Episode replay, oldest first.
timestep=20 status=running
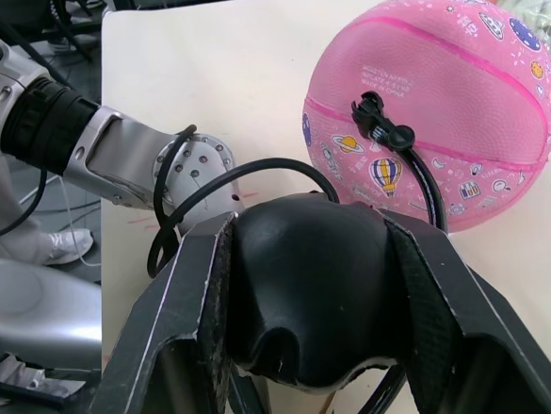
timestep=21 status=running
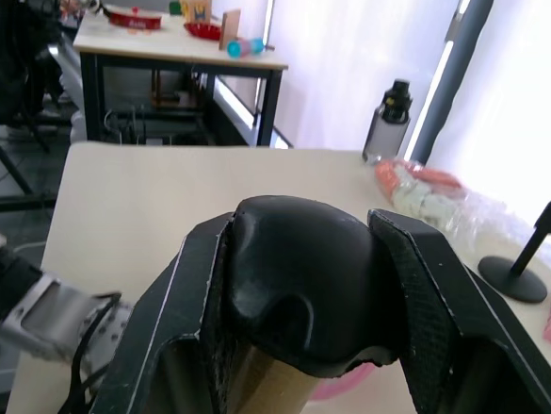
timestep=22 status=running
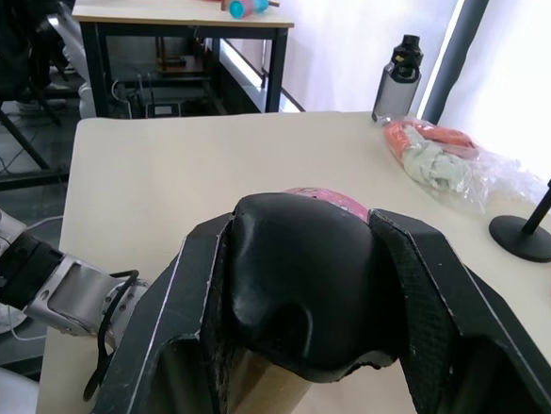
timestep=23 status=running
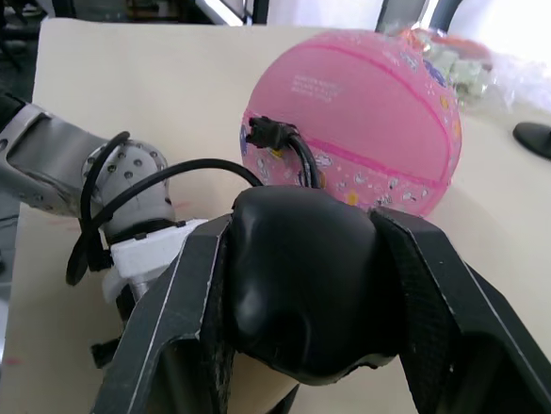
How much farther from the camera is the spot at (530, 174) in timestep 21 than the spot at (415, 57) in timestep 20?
60.3 centimeters
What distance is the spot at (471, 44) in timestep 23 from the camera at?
67.3 centimeters
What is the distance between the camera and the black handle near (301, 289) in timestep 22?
6.9 centimeters
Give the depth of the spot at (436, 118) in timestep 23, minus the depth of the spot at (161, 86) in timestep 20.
-25.2 centimeters
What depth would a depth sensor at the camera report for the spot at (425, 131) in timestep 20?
21.9 centimeters
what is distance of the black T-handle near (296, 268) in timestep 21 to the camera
7.0 centimeters
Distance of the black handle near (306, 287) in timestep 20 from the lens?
6.9 centimeters
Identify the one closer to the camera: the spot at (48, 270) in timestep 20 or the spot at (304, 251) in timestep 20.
the spot at (304, 251) in timestep 20
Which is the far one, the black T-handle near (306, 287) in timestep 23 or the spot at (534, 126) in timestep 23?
the spot at (534, 126) in timestep 23
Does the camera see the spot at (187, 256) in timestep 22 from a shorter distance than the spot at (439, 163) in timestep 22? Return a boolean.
true
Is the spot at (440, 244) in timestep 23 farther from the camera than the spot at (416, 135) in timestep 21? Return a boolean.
false
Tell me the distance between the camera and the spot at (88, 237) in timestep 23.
22.1 centimeters
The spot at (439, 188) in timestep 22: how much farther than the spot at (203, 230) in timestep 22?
58.9 centimeters
